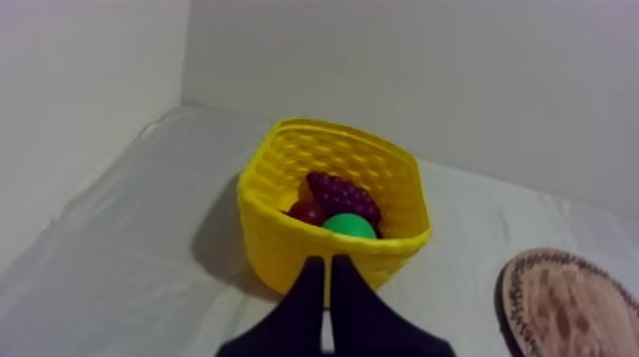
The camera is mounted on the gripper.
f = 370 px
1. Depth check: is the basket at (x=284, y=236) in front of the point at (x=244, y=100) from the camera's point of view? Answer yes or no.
yes
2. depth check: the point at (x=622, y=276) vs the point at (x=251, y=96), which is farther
the point at (x=251, y=96)
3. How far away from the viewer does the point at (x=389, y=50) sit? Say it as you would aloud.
sixty-five centimetres
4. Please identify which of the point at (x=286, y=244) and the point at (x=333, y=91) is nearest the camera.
the point at (x=286, y=244)
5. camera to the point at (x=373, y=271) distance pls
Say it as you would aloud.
thirty-three centimetres
